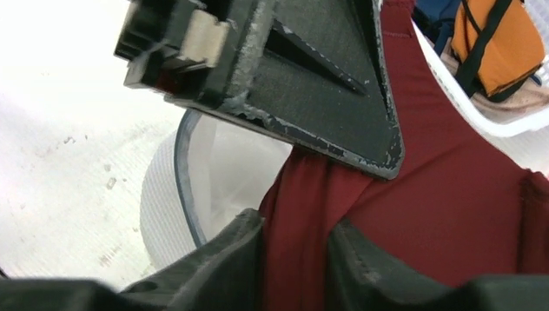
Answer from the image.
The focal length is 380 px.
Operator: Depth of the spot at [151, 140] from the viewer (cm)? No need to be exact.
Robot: 39
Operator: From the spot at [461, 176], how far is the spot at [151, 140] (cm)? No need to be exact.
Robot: 32
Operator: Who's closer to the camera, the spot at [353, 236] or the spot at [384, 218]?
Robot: spot at [353, 236]
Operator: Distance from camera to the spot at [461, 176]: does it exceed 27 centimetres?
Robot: no
